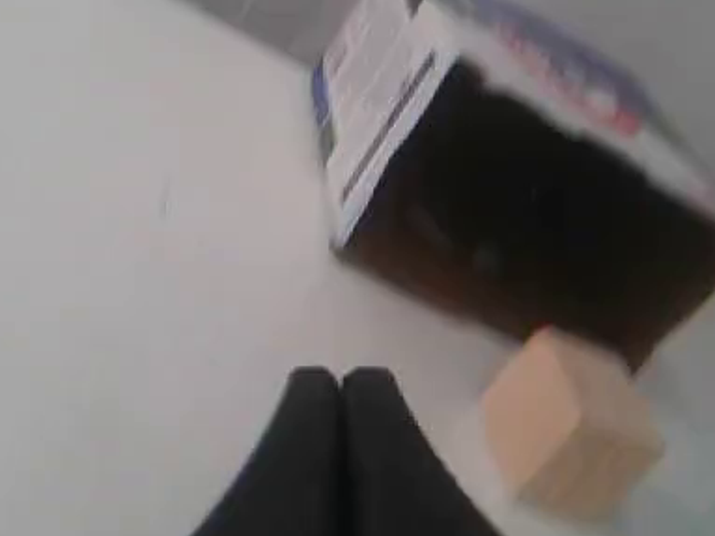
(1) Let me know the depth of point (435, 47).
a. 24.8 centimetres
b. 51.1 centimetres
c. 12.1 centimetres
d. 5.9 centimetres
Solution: b.
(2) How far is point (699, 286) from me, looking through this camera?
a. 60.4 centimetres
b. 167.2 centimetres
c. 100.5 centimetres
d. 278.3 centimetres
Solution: a.
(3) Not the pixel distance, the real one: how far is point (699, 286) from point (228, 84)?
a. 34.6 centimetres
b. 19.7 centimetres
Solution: a.
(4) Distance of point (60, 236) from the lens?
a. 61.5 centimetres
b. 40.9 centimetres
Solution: b.
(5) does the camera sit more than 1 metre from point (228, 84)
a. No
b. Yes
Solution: a.
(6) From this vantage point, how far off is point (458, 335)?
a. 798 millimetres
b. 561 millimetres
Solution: b.
